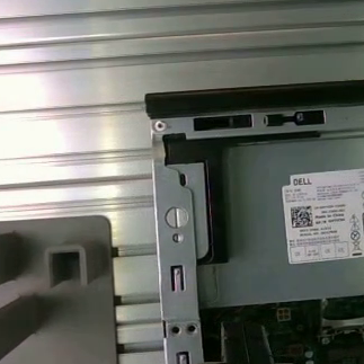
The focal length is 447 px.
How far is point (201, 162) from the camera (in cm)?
20.3
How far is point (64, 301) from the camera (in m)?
0.36
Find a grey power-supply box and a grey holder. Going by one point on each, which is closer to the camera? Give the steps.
Grey power-supply box: at (350, 218), depth ≈ 21.5 cm
Grey holder: at (13, 284), depth ≈ 35.9 cm
Comparison: 21.5 < 35.9
Closer: grey power-supply box
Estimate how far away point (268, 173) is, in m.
0.21
